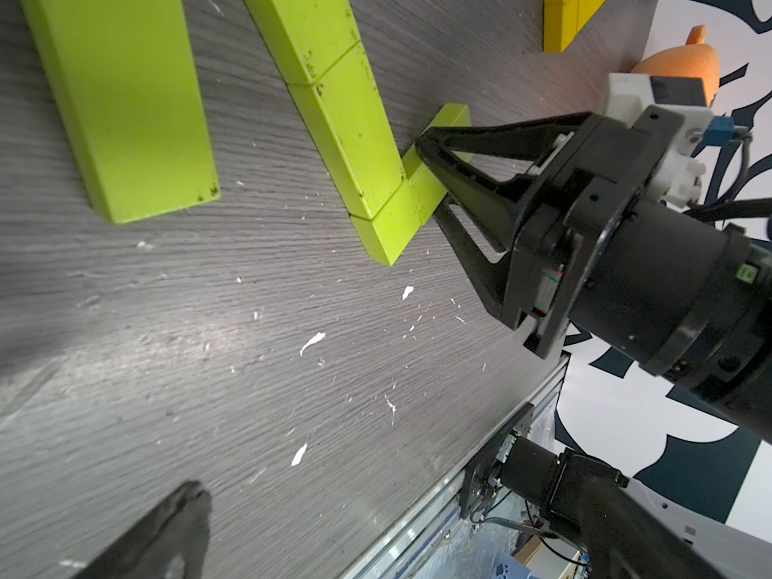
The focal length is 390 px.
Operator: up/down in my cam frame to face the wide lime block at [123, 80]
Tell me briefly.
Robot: Up.
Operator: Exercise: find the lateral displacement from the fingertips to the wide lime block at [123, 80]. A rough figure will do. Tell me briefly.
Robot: Roughly 6 centimeters to the left.
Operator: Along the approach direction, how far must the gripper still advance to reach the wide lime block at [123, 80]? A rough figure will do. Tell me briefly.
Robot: The wide lime block at [123, 80]: 4 centimeters.
